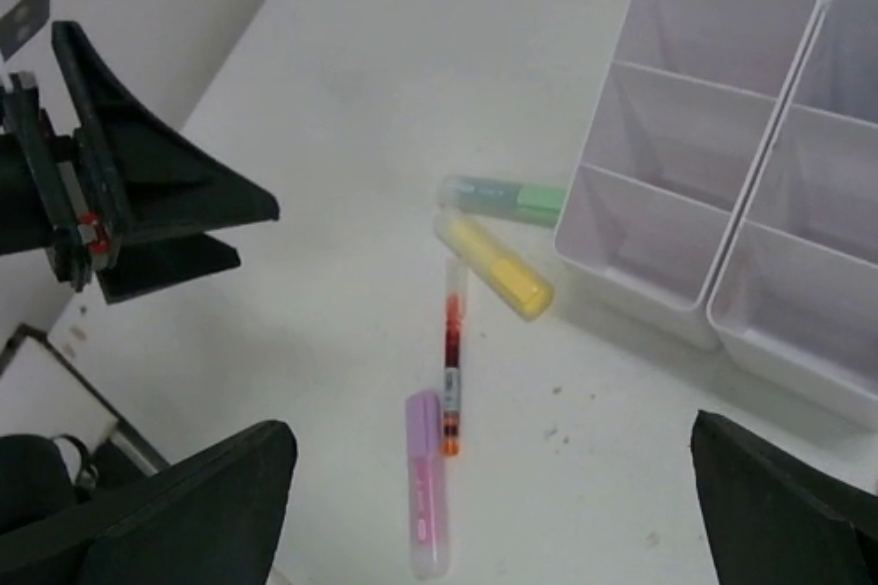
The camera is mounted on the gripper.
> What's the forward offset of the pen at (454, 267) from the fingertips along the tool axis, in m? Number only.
0.286
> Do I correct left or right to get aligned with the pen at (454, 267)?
left
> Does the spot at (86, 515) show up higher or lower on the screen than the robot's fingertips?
lower
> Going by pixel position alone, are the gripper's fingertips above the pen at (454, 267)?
no
